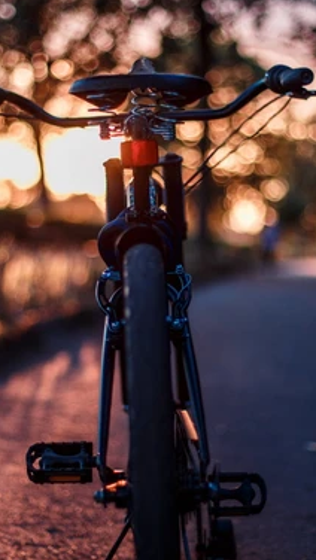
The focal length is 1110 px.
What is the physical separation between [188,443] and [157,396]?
0.68m

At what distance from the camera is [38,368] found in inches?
451

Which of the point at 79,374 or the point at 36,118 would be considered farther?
the point at 79,374

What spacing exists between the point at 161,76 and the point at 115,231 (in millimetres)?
485

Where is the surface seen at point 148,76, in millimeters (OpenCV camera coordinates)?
(-28, -604, 3286)

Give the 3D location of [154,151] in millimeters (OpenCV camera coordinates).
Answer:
(-11, -377, 3237)

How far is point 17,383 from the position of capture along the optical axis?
10.2 meters

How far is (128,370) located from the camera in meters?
2.73

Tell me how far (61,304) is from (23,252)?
220 cm

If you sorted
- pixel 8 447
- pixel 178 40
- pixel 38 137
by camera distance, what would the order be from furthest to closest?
pixel 38 137, pixel 178 40, pixel 8 447

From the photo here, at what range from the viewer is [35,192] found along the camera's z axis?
128 feet

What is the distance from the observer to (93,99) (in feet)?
11.2

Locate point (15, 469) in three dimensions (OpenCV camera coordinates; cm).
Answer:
(-82, 109, 641)

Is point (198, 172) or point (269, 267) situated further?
point (269, 267)

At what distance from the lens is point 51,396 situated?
30.9ft

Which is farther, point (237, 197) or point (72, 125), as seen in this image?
point (237, 197)

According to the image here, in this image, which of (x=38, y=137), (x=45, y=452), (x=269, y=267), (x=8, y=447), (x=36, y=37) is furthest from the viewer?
(x=269, y=267)

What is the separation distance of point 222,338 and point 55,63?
1143 cm

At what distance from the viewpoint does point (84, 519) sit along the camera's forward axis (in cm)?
529

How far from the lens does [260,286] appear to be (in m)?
32.2

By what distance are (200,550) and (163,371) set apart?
821mm

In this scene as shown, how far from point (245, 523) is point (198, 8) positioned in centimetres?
1717

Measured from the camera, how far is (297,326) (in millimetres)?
16885
